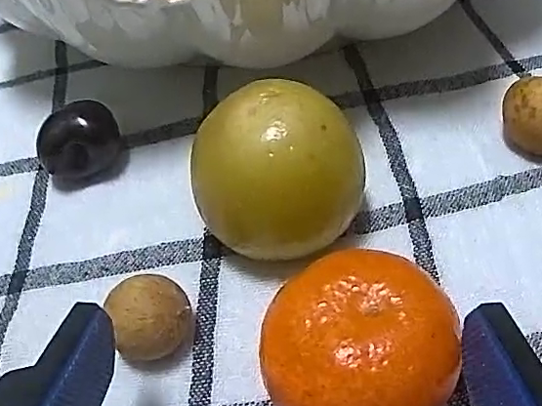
the green fruit at x=274, y=158 camera depth	5.7 inches.
the big mandarin at x=361, y=339 z-depth	4.4 inches.
the green fruit at x=274, y=158 width (real)	1.7 inches.
